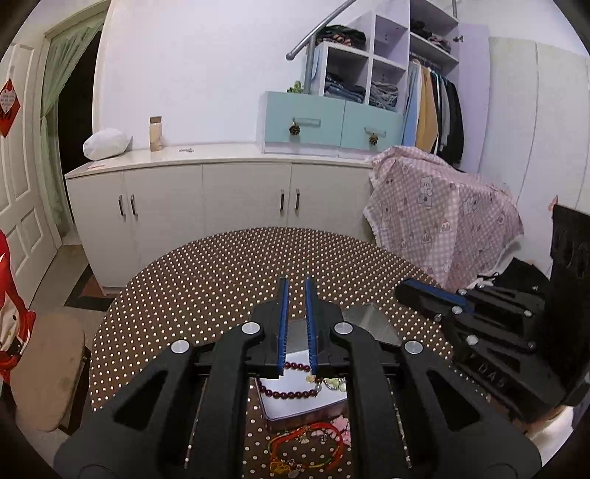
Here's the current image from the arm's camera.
The spot at (325, 266) — depth? (in cm)
39.6
The spot at (162, 160) — depth? (in cm)
80.1
The spot at (295, 218) — depth? (in cm)
105.8
The spot at (453, 95) — depth? (in cm)
96.1
The spot at (230, 295) — depth? (in cm)
31.0
The spot at (245, 121) — depth? (in cm)
119.8
